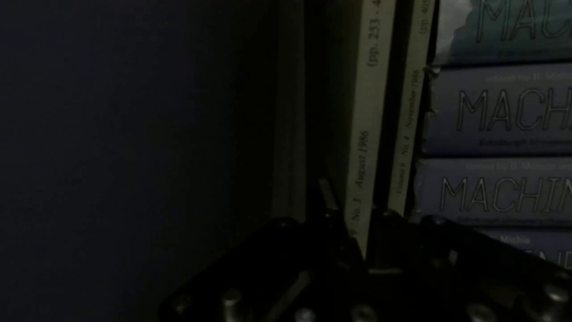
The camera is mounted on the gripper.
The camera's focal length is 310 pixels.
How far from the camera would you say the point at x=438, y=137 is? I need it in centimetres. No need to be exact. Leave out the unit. 15
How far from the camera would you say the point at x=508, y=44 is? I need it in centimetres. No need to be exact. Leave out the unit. 14
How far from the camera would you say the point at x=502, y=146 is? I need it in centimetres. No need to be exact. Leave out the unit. 15
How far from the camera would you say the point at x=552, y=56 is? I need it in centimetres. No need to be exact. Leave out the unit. 14
